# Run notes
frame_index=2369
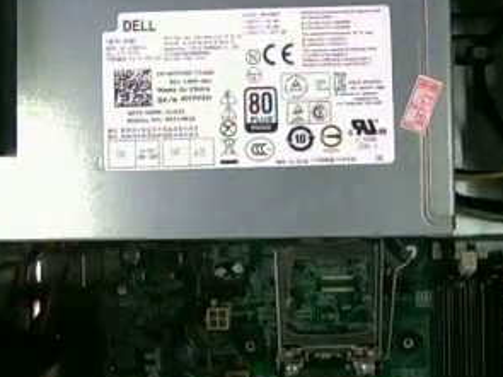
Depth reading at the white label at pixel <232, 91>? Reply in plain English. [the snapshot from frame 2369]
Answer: The white label at pixel <232, 91> has a depth from the camera of 0.181 metres.
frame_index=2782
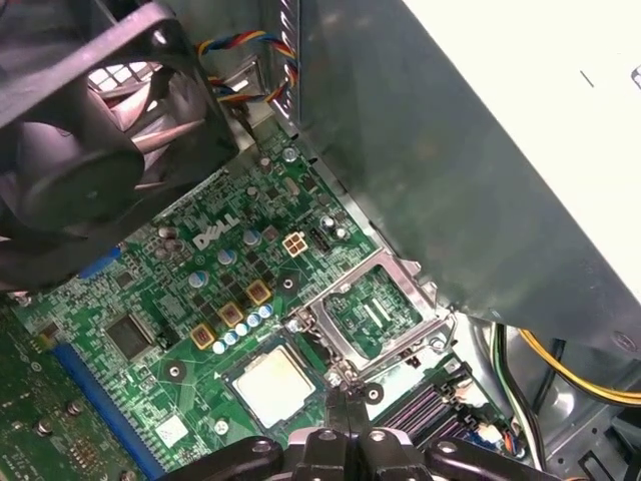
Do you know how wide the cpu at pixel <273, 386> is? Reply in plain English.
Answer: Measured across, the cpu at pixel <273, 386> comes to 0.033 metres.
